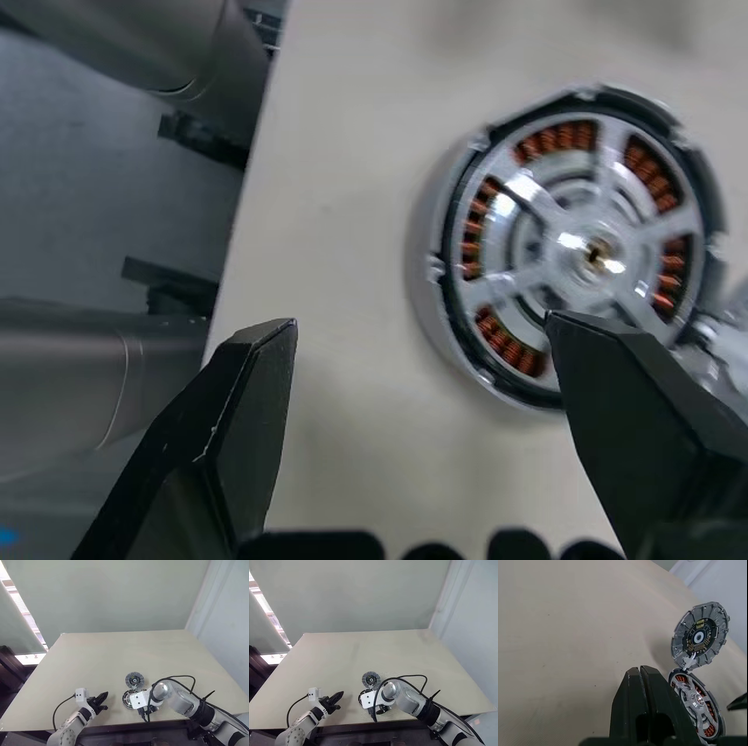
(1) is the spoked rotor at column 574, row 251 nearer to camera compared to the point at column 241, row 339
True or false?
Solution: False
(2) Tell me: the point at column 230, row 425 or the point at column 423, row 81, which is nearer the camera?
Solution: The point at column 230, row 425
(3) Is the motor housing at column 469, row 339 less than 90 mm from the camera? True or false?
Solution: False
